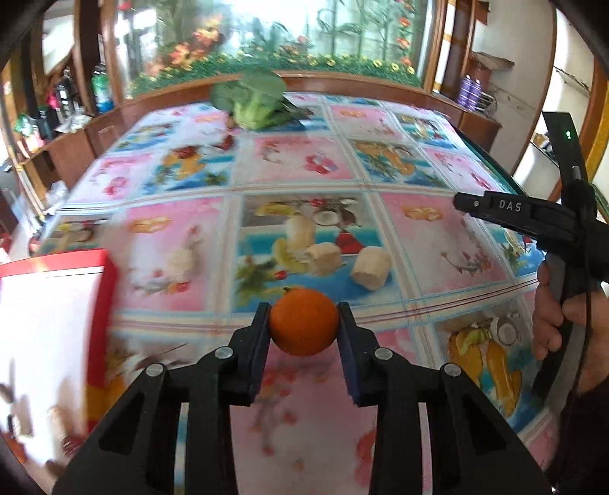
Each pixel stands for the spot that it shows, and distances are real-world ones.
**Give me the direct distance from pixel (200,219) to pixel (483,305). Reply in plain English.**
Going straight from pixel (200,219) to pixel (483,305) covers 27.7 centimeters.

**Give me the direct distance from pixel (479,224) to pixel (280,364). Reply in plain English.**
Going straight from pixel (479,224) to pixel (280,364) covers 27.5 centimeters.

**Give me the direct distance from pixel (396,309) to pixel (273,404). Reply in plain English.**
Going straight from pixel (396,309) to pixel (273,404) covers 10.8 centimeters.

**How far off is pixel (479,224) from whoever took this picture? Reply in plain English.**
Pixel (479,224) sits 23.0 centimeters from the camera.

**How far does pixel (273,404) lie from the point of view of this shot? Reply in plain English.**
Pixel (273,404) is at a depth of 11.6 centimeters.

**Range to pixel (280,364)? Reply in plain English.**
The distance from the camera to pixel (280,364) is 13.3 centimeters.

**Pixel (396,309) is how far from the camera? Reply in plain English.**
The camera sees pixel (396,309) at a depth of 16.0 centimeters.

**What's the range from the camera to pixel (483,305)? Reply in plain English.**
Pixel (483,305) is at a depth of 16.0 centimeters.

